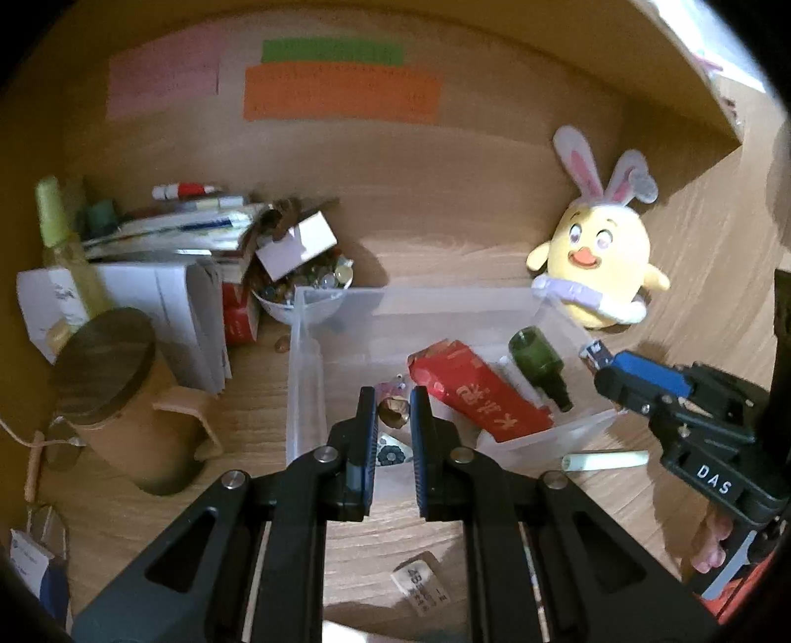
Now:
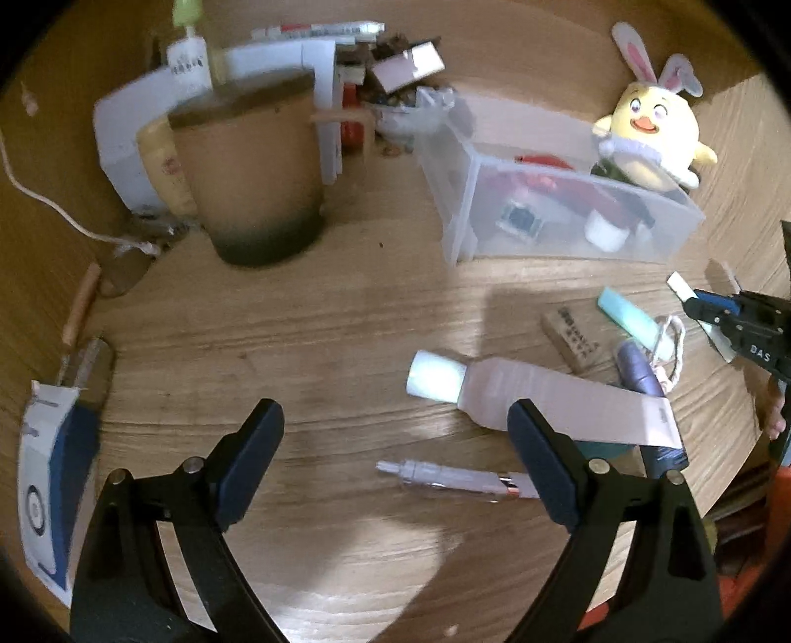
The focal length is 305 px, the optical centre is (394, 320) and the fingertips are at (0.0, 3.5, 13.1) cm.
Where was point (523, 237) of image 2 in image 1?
[390, 480]
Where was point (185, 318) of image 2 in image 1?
[111, 520]
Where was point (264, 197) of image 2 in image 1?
[141, 466]
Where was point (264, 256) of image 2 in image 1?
[159, 491]
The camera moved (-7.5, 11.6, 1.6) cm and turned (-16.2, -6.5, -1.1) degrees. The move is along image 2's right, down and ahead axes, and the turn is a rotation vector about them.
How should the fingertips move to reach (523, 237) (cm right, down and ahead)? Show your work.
In image 1: (390, 480)
Lens distortion: too large to triangulate
Depth by eye ≈ 18.4 cm
Right of the camera ≈ 8.5 cm
Down from the camera ≈ -5.5 cm
From the fingertips = (right, down, depth) − fingertips = (8.5, -5.5, 18.4) − (0.0, 3.5, 13.1) = (8.5, -9.0, 5.3) cm
Between the fingers? no
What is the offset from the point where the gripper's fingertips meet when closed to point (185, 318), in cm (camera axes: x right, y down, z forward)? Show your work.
In image 1: (111, 520)
Lens distortion: too large to triangulate
Depth by eye ≈ 16.5 cm
Right of the camera ≈ -13.7 cm
Down from the camera ≈ -0.1 cm
From the fingertips = (right, down, depth) − fingertips = (-13.7, -0.1, 16.5) − (0.0, 3.5, 13.1) = (-13.7, -3.6, 3.4) cm
Between the fingers? no
